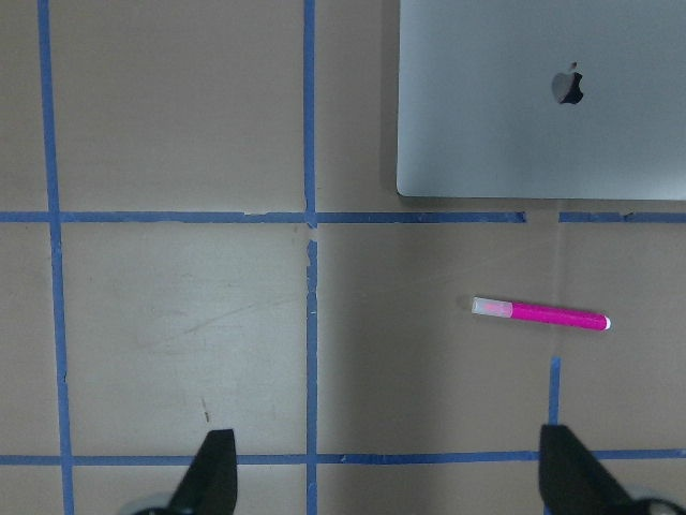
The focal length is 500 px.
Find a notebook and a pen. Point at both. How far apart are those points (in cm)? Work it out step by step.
Notebook: at (542, 96), depth ≈ 45.7 cm
Pen: at (542, 312), depth ≈ 47.7 cm
Offset across the image ≈ 20.1 cm
Depth offset = 47.7 − 45.7 = 2.0 cm
Total distance = √(offset across the image² + depth offset²) = √(20.1² + 2.0²) = 20.2 cm
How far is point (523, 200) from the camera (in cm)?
47.4
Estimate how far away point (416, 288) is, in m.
0.481
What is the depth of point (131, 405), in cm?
48.6
